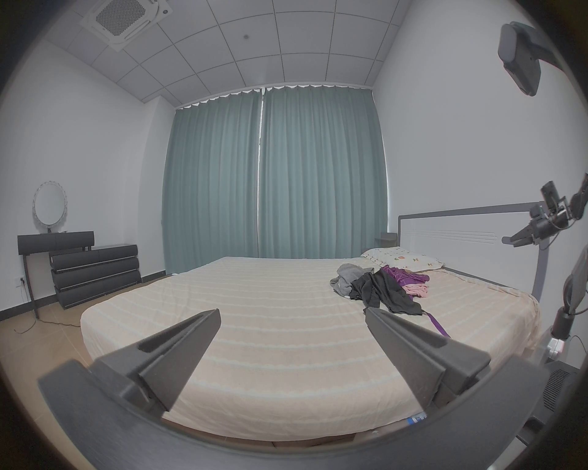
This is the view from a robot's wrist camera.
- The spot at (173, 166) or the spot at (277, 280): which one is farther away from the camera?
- the spot at (173, 166)
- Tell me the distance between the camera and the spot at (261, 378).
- approx. 0.28 m
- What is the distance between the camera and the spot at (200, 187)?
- approx. 2.02 m
